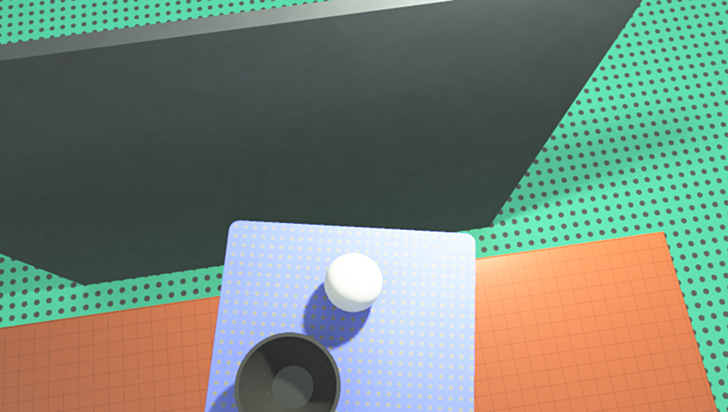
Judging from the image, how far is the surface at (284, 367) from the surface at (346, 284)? 12.4 cm
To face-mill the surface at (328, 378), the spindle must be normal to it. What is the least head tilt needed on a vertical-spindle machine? 56 deg
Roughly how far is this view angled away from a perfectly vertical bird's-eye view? 17 deg
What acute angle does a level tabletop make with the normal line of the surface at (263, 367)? 38 deg
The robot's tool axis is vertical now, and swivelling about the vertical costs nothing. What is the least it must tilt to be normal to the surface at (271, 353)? 55 deg
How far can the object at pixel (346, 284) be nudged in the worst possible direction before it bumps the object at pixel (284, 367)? 4.3 cm
